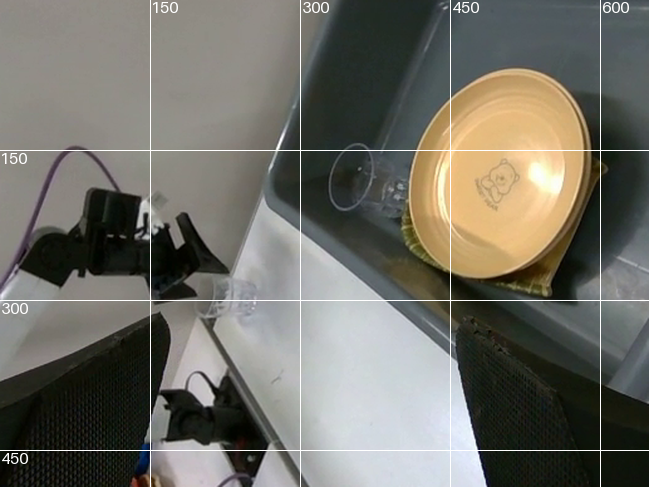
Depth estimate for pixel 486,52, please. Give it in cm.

about 58.7 cm

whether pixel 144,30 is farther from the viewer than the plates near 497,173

yep

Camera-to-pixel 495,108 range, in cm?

about 49.1 cm

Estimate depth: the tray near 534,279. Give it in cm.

about 45.3 cm

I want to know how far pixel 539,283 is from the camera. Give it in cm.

about 44.9 cm

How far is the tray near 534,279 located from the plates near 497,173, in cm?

about 11.1 cm

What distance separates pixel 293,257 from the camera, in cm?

about 84.0 cm

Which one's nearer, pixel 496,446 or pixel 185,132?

pixel 496,446

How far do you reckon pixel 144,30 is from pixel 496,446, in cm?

about 86.7 cm

